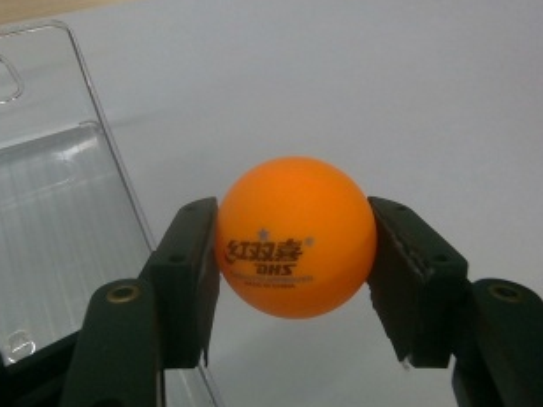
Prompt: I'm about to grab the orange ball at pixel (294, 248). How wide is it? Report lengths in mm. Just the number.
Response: 32

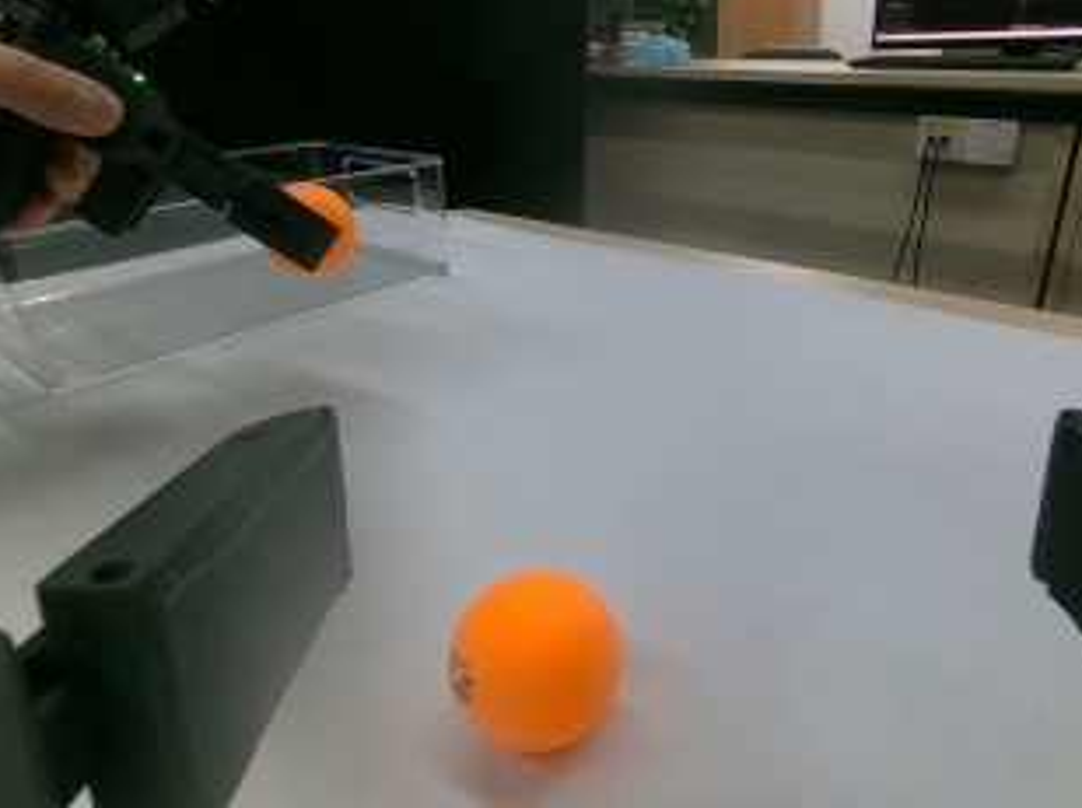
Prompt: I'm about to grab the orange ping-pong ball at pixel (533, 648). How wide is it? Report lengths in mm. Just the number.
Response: 38

